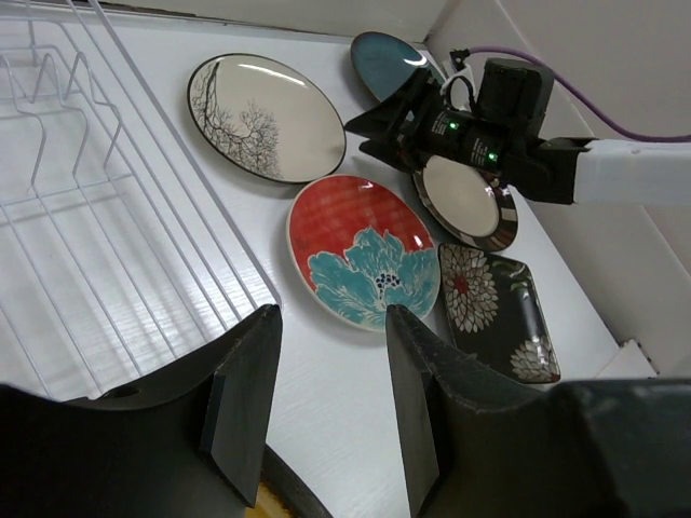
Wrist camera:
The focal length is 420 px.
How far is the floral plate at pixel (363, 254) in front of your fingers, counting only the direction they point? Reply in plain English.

The forward distance from the fingertips along the approach axis to the floral plate at pixel (363, 254) is 26.4 cm.

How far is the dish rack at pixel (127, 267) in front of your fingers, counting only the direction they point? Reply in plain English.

The forward distance from the fingertips along the approach axis to the dish rack at pixel (127, 267) is 16.5 cm.

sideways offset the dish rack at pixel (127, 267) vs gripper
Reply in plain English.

For the fingers to line up with the dish rack at pixel (127, 267), the hand should shift 20.0 cm to the left.

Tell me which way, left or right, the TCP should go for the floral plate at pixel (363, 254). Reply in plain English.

The floral plate at pixel (363, 254) is positioned to the gripper's right.

